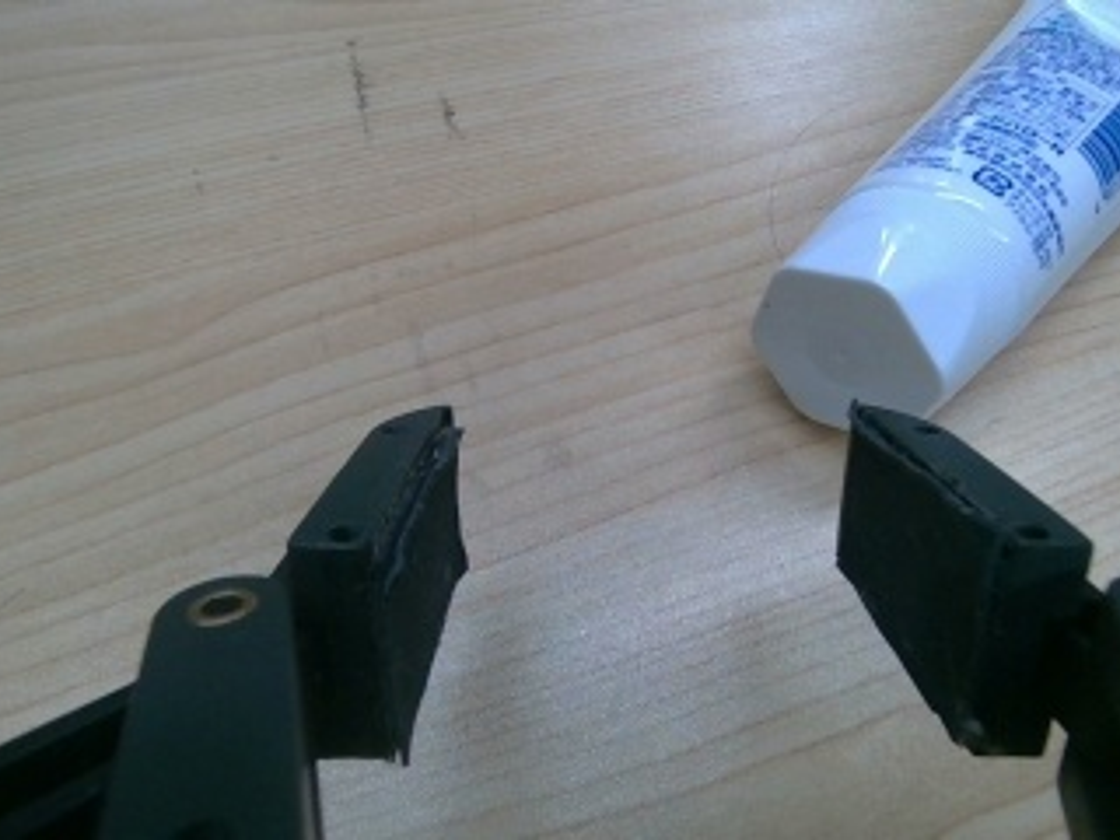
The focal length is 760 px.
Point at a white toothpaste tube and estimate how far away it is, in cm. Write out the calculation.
Location: (1097, 92)
Edge pixels: (925, 120), (1071, 271)
Span in pixels = √((1071 - 925)² + (271 - 120)²) = 210 px
Real span ≈ 3.9 cm
Distance from the camera = focal length × real span / span in pixels = 760 × 3.9 / 210 = 14.1 cm
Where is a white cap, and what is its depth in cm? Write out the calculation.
Location: (901, 295)
Edge pixels: (795, 403), (985, 212)
Span in pixels = √((985 - 795)² + (403 - 212)²) = 269 px
Real span ≈ 4.4 cm
Distance from the camera = focal length × real span / span in pixels = 760 × 4.4 / 269 = 12.4 cm
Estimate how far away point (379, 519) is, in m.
0.07
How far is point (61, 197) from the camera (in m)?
0.18
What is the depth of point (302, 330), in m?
0.16
